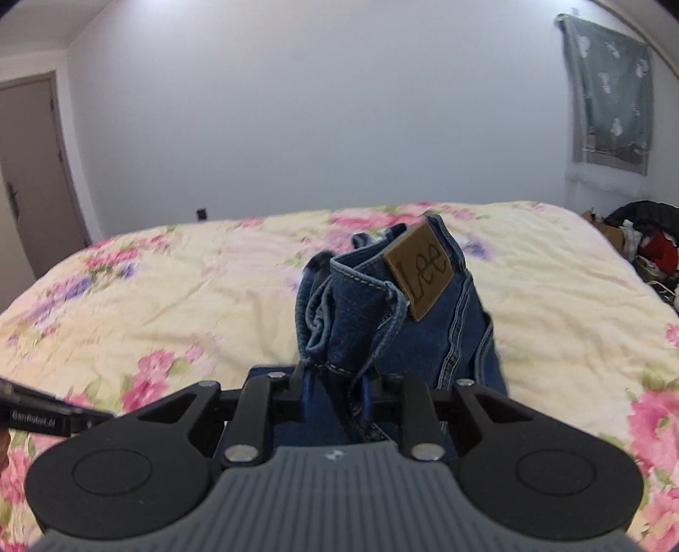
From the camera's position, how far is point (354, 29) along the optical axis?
1.364 metres

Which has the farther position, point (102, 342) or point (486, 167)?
point (486, 167)

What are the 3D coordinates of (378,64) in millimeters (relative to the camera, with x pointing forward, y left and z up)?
(1459, -239, 1229)

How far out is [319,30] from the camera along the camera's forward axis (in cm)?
138.8

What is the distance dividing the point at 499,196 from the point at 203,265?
174.8 centimetres

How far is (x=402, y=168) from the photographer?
174.4 centimetres

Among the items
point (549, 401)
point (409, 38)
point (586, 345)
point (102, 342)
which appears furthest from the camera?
point (409, 38)

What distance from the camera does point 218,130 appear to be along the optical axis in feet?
5.858

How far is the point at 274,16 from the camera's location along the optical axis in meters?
1.361

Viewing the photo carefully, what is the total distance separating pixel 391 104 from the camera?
5.136 feet

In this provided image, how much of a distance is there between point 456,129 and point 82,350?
190.9 cm

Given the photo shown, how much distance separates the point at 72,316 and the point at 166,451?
740mm

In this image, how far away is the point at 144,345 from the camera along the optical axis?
451 millimetres

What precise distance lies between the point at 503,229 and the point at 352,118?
133.8 cm

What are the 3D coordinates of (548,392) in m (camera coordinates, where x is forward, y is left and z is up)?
(0.292, -0.245, -0.124)

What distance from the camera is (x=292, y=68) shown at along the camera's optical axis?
153.0 cm

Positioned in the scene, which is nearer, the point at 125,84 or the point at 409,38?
the point at 409,38
